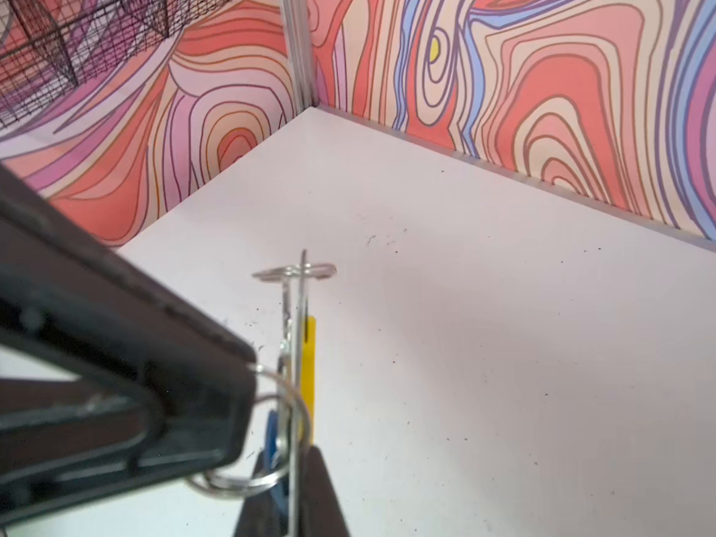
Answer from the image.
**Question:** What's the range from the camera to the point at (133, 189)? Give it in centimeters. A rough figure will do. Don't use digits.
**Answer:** Sixty-two centimetres

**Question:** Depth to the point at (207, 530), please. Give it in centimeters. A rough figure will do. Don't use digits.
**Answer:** Thirty-seven centimetres

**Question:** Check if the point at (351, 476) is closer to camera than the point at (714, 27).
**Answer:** Yes

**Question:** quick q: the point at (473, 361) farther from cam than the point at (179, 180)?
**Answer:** No

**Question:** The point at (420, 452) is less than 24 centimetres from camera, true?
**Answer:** No

